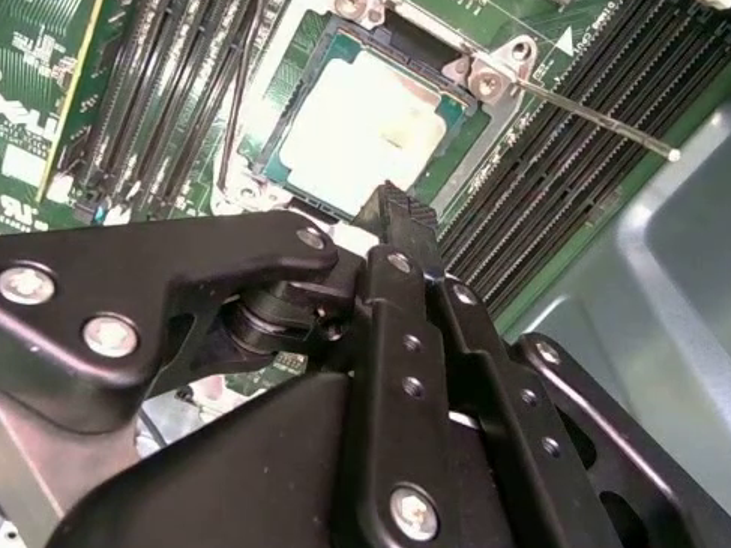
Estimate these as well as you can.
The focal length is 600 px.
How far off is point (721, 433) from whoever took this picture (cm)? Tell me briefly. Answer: Its depth is about 14.1 centimeters.
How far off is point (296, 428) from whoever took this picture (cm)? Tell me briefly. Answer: Its depth is about 7.6 centimeters.
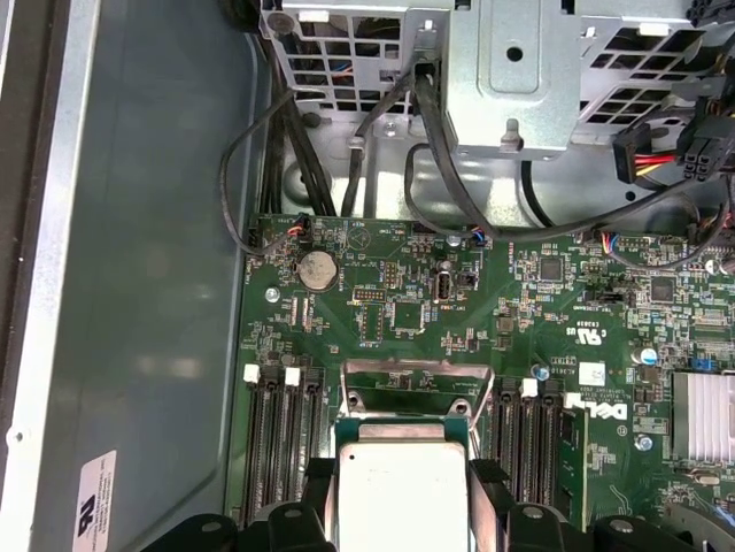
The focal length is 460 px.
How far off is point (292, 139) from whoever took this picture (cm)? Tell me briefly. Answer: Its depth is about 25.9 centimeters.
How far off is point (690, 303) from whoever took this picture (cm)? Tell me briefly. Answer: Its depth is about 23.5 centimeters.
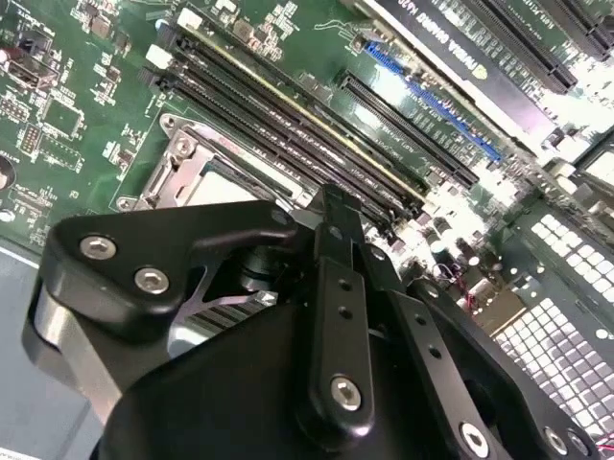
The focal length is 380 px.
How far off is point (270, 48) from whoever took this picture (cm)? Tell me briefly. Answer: Its depth is about 17.5 centimeters.
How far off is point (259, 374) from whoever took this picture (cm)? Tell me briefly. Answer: Its depth is about 6.8 centimeters.
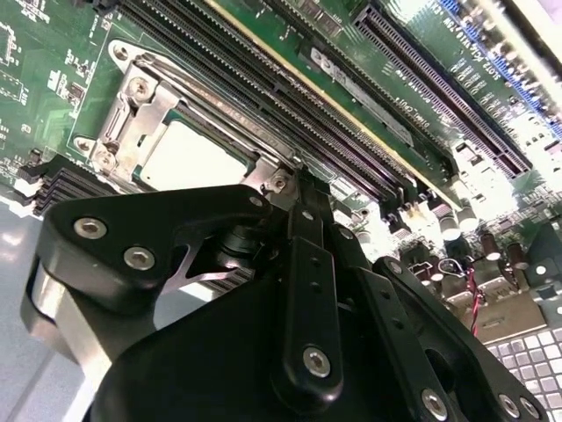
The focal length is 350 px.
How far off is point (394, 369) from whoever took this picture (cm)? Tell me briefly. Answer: Its depth is about 6.8 centimeters.
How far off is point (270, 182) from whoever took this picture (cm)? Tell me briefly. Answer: Its depth is about 15.8 centimeters.
